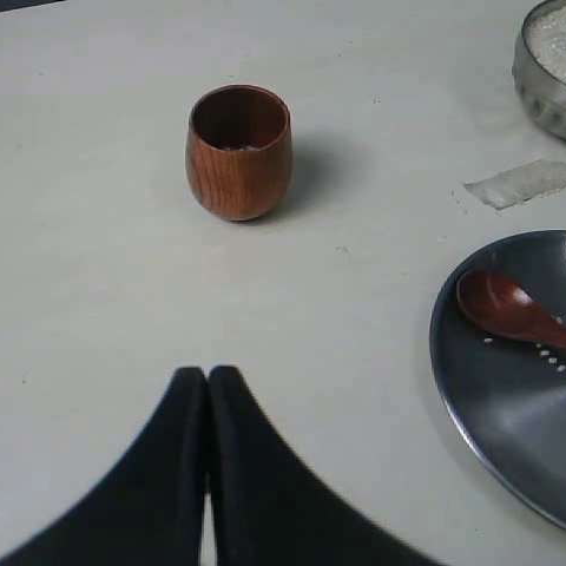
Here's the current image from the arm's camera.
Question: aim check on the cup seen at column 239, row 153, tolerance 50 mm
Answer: yep

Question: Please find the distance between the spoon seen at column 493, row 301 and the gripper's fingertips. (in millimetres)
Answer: It's 305 mm.

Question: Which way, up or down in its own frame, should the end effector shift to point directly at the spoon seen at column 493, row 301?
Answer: You'd move down.

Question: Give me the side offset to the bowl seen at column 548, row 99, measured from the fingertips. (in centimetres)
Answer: Close to 25.9 cm to the right.

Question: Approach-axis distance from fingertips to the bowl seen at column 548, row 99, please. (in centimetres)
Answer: Roughly 35.0 cm ahead of the tips.

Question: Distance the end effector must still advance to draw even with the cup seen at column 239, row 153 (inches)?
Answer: Still 10.2 in.

